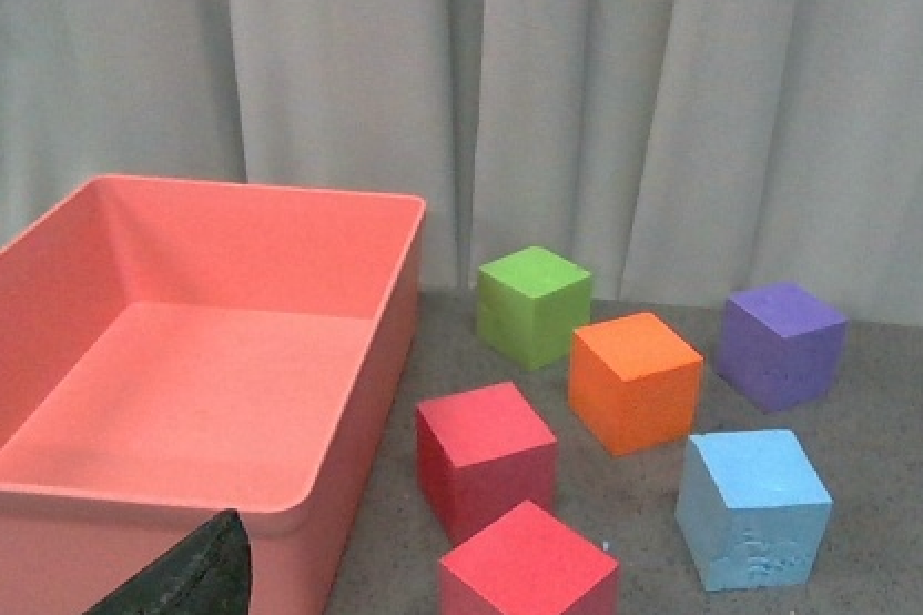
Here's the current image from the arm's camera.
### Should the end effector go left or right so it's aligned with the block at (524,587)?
left

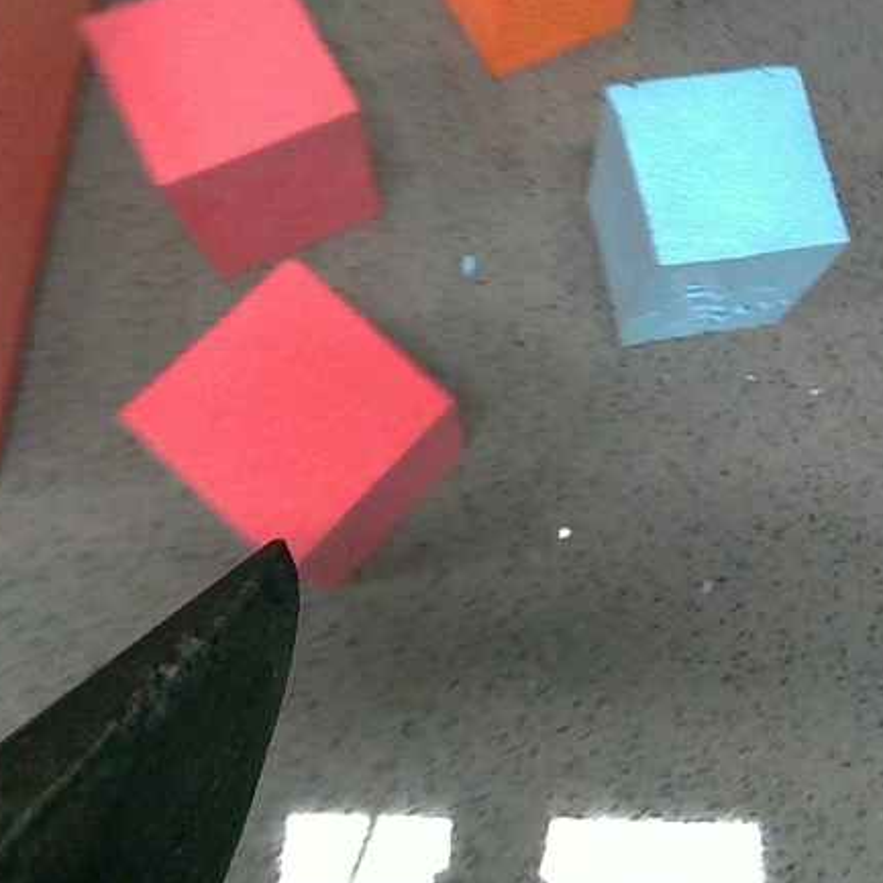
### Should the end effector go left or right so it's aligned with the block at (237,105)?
left

